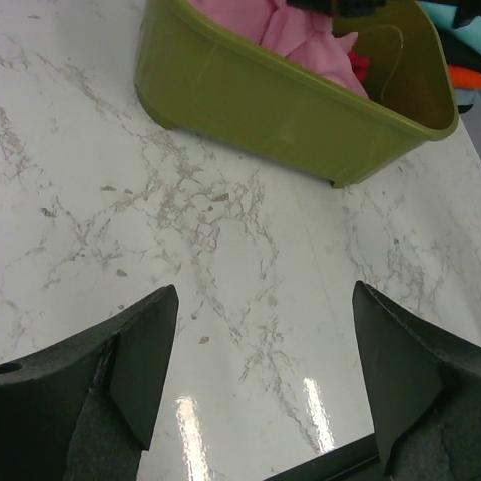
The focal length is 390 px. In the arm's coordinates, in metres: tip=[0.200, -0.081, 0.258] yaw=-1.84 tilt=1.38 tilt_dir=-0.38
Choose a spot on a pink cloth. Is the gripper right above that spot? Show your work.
Pink cloth: pixel (298, 34)
Going straight down, the gripper lands at: (135, 378)
Error right in the image ~ 0.106 m
Error up in the image ~ 0.371 m
Image right, in the arm's axes = (cos(yaw), sin(yaw)) = (cos(-1.84), sin(-1.84)) = (-0.266, -0.964)
Image up, in the arm's axes = (-sin(yaw), cos(yaw)) = (0.964, -0.266)
Move = error right * image right + error up * image up = 0.106 * (-0.266, -0.964) + 0.371 * (0.964, -0.266) = (0.329, -0.201) m
New position = tip + move = (0.200, -0.081) + (0.329, -0.201) = (0.529, -0.282) m
Distance to move = sqrt(0.329**2 + (-0.201)**2) = 0.386 m
Lined up (within 0.02 m)? 0.386 >= 0.02, so no
